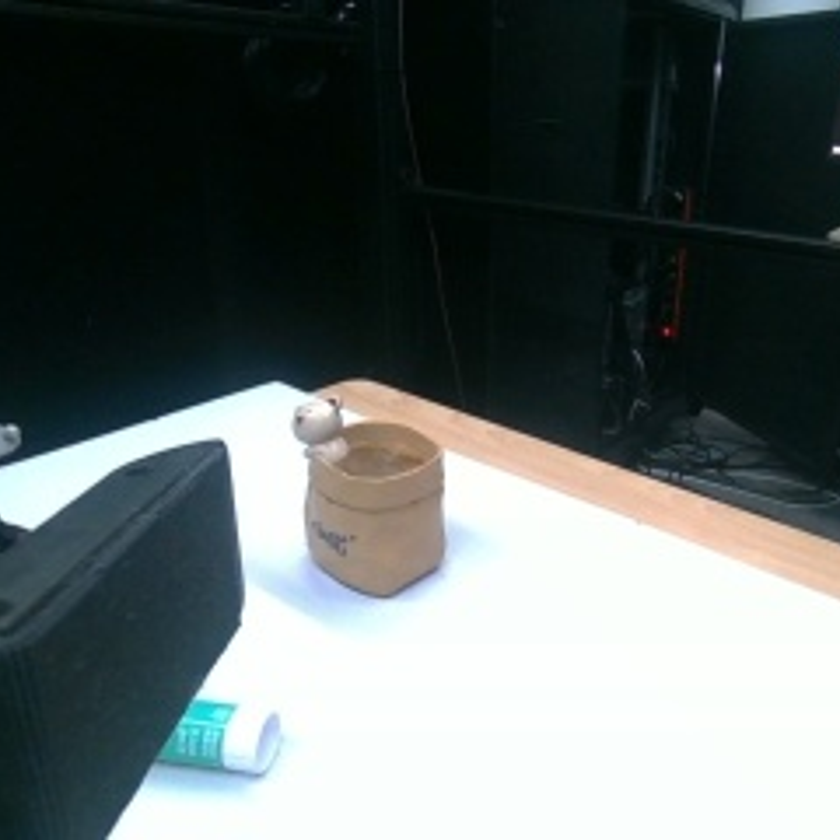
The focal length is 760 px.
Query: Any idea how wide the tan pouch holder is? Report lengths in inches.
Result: 3.0 inches.
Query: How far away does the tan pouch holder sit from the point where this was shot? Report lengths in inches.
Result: 16.0 inches.
